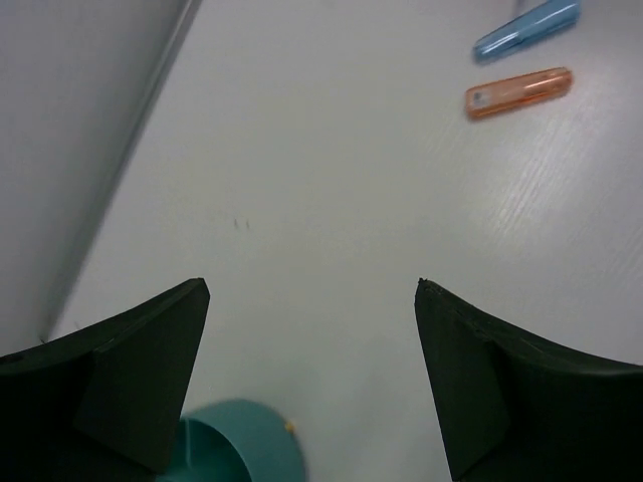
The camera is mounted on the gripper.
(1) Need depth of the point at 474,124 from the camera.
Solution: 0.360 m
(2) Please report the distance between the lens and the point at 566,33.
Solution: 0.335 m
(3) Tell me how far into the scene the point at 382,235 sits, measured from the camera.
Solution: 0.387 m
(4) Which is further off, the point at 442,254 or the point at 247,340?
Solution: the point at 247,340
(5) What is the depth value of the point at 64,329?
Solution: 0.582 m
